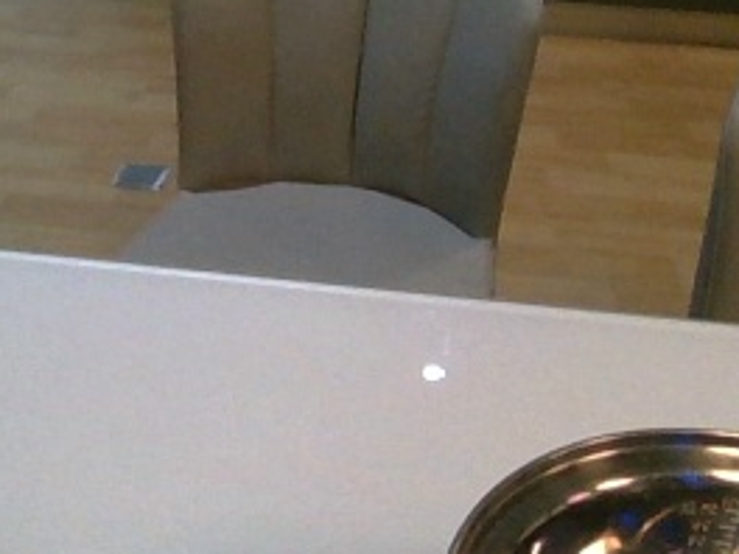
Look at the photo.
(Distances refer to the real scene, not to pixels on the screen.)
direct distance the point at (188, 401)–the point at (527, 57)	0.81 m
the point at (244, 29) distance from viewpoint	1.48 m
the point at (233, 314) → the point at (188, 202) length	0.78 m
